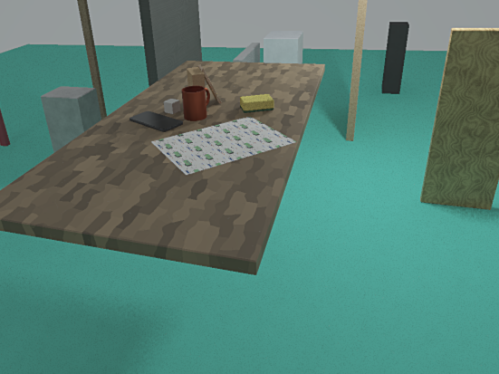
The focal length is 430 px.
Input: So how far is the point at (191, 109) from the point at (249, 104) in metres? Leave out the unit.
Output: 0.169
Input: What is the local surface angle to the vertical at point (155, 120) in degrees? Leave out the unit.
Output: 90
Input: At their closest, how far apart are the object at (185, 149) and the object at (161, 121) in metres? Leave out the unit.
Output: 0.036
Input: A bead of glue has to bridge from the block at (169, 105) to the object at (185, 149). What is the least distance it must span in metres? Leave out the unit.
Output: 0.149
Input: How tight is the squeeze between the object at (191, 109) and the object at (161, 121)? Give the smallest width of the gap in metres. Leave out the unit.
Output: 0.023
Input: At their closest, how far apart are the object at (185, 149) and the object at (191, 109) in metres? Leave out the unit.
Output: 0.057
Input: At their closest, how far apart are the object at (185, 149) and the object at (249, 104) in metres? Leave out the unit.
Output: 0.030
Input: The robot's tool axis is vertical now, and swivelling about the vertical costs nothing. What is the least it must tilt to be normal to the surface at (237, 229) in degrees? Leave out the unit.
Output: 0
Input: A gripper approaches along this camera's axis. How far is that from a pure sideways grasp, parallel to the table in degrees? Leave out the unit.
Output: 30
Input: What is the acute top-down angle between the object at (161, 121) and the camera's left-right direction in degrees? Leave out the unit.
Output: 38
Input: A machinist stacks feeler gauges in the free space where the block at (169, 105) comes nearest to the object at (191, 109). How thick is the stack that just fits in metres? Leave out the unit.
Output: 0.039
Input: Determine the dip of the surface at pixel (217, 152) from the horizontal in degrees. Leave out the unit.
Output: 0
